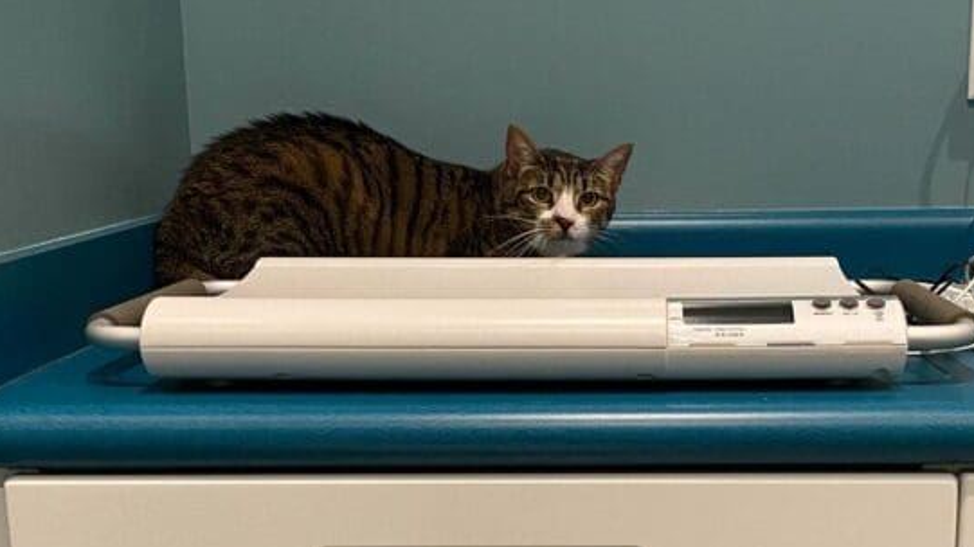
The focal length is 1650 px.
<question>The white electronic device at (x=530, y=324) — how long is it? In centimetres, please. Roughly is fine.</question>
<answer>50</answer>
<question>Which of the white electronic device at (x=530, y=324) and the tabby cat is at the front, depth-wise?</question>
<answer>white electronic device</answer>
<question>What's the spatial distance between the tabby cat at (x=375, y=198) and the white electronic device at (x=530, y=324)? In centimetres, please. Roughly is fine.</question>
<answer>41</answer>
